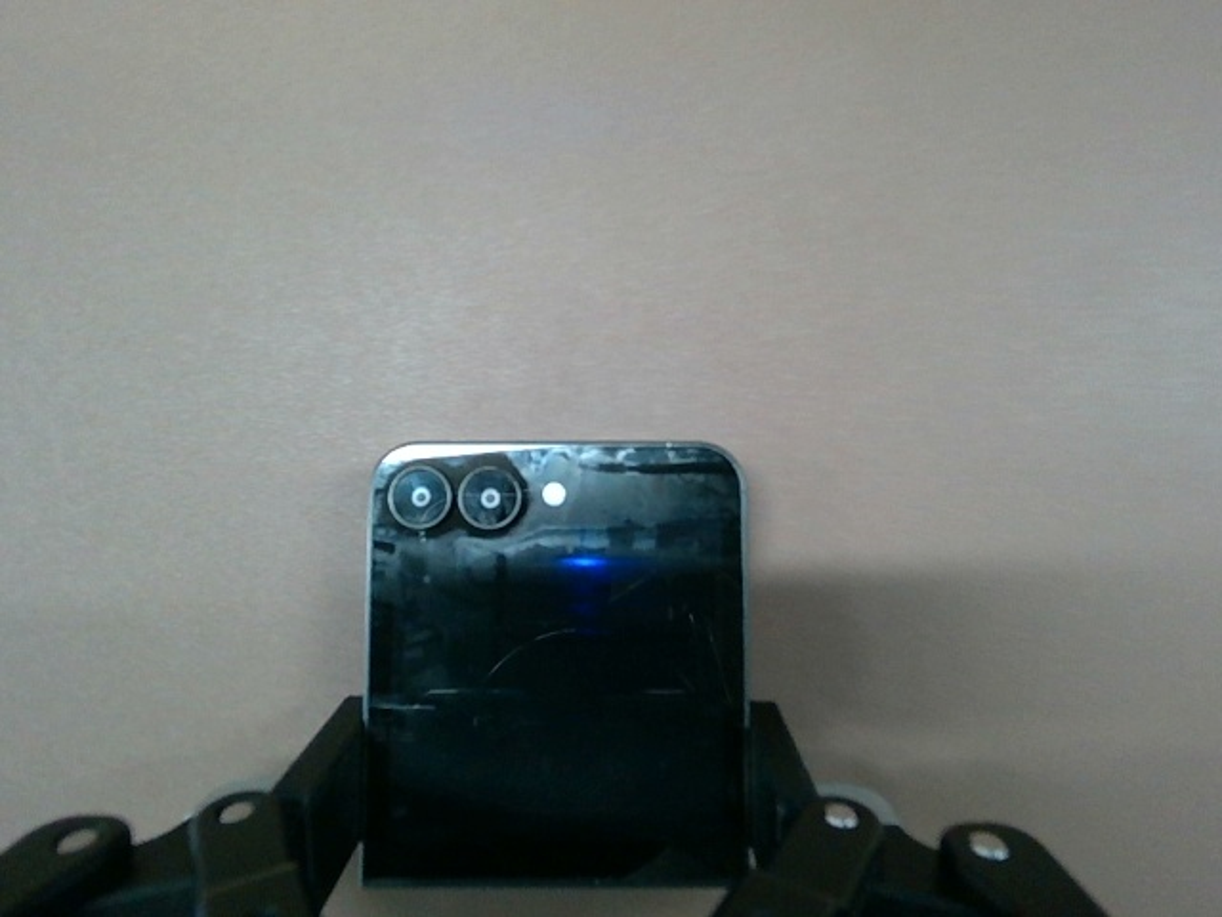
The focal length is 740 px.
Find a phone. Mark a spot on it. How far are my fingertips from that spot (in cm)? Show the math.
Where the fingertips would meet: pixel (567, 730), depth ≈ 16.4 cm
Phone: pixel (558, 705), depth ≈ 14.3 cm
Forward = object depth - fingertip depth = 14.3 - 16.4 = -2.1 cm
Right of the fingertips ≈ 0.0 cm
Down from the fingertips ≈ -1.2 cm
Distance = √(forward² + right² + down²) = √((-2.1)² + 0.0² + (-1.2)²) = 2.4 cm
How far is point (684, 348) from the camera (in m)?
0.162
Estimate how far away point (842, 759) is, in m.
0.157
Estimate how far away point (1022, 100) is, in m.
0.164
